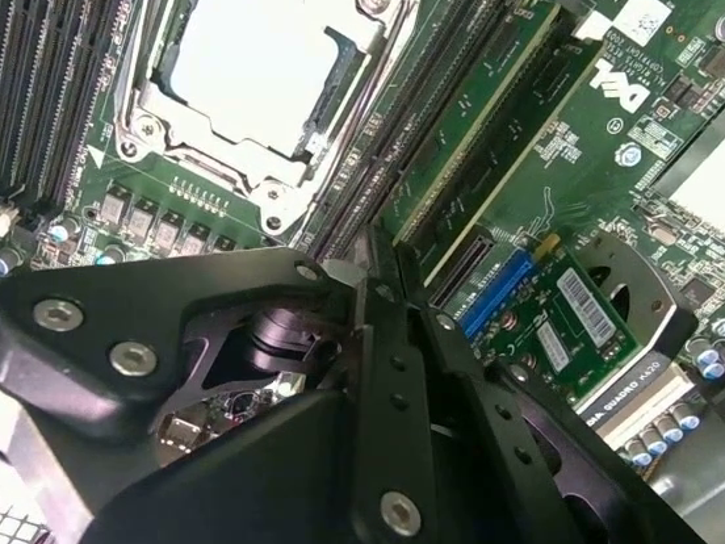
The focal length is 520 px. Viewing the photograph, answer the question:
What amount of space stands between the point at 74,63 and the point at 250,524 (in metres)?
0.162

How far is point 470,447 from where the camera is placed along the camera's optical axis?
0.091m

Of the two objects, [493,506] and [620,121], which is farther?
[620,121]

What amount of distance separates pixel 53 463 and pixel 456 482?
0.192ft

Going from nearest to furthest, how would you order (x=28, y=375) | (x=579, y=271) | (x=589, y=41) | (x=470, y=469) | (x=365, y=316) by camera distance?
1. (x=28, y=375)
2. (x=470, y=469)
3. (x=365, y=316)
4. (x=589, y=41)
5. (x=579, y=271)

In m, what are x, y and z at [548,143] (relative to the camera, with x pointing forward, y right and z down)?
(0.177, 0.062, -0.043)

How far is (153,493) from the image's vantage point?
5.9cm

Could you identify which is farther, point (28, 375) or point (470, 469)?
point (470, 469)

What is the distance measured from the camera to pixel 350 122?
0.171 m

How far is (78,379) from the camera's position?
6.5 cm

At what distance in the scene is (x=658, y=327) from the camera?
5.14 inches

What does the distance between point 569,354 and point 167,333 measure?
0.378ft

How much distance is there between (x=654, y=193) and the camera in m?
0.185

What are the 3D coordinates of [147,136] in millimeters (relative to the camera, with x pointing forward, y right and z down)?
(172, -72, -46)

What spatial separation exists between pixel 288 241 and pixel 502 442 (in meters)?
0.126

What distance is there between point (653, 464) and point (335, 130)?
211 mm

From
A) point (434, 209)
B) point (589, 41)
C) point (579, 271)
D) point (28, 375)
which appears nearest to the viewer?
point (28, 375)

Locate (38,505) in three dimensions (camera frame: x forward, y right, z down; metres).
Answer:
(0.068, -0.044, 0.032)

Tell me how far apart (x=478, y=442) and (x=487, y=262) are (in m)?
0.118

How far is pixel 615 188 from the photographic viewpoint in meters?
0.184

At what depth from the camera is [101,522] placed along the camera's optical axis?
0.175 ft

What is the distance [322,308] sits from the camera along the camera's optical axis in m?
0.119
